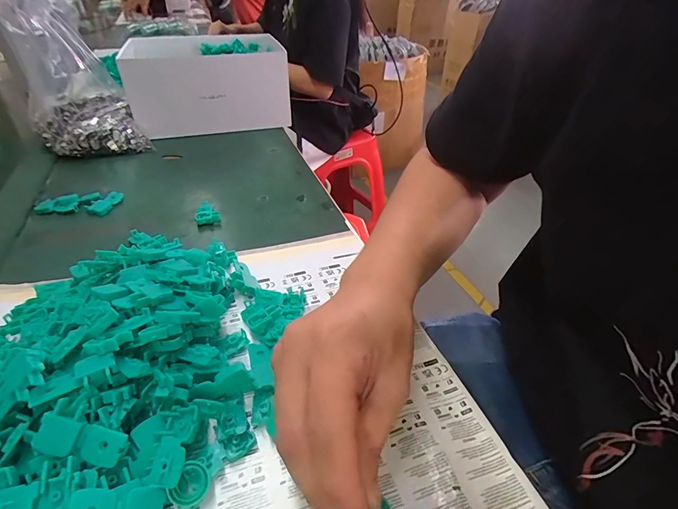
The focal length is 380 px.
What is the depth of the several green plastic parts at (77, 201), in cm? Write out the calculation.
Opposite edges: (35, 206), (120, 203)
Real size: about 10.2 cm
Apparent size = sqrt((120 - 35)^2 + (206 - 203)^2) = 85 px
Depth = focal length * real size / apparent size = 380 * 10.2 / 85 = 45.6 cm
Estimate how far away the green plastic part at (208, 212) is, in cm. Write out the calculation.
Opposite edges: (194, 216), (220, 216)
Real size: about 3.0 cm
Apparent size = 220 - 194 = 26 px
Depth = focal length * real size / apparent size = 380 * 3.0 / 26 = 43.8 cm
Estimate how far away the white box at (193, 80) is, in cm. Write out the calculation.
Opposite edges: (124, 90), (288, 77)
Real size: about 29.9 cm
Apparent size = sqrt((288 - 124)^2 + (90 - 77)^2) = 165 px
Depth = focal length * real size / apparent size = 380 * 29.9 / 165 = 68.9 cm
